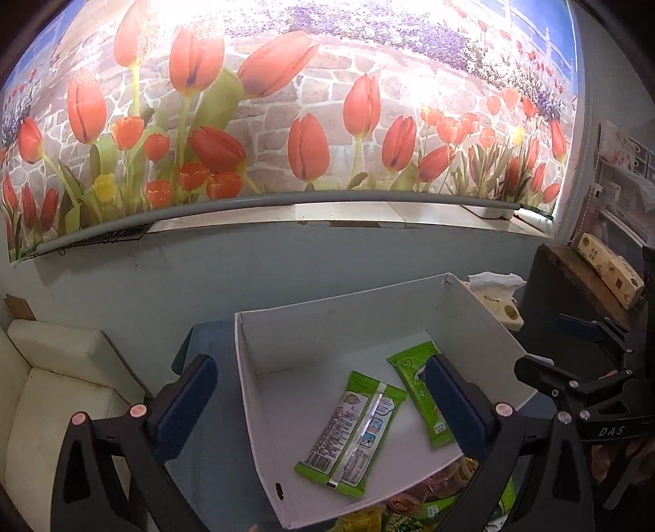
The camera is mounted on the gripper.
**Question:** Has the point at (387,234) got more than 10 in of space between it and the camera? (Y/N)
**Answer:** Y.

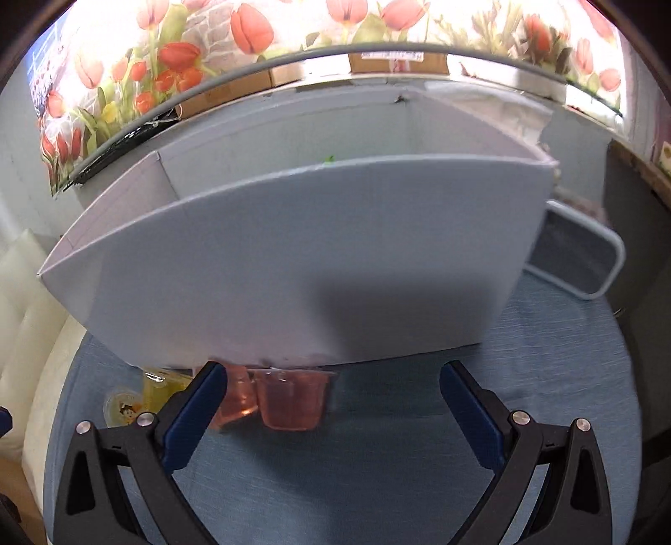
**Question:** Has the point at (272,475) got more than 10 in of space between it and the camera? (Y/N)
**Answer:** N.

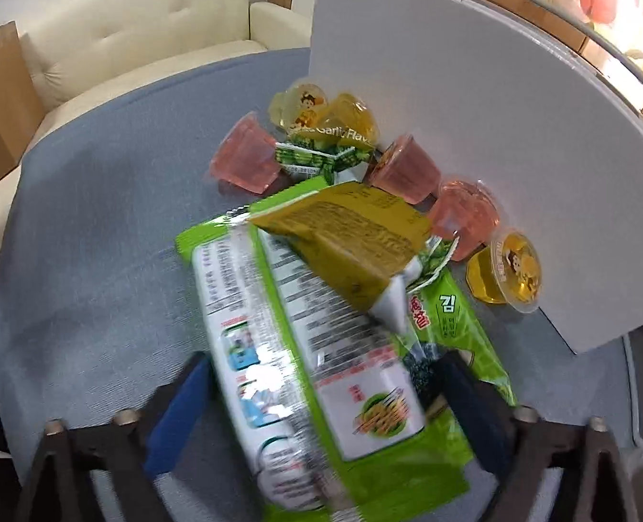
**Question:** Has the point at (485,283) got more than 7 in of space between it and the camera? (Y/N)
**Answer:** N.

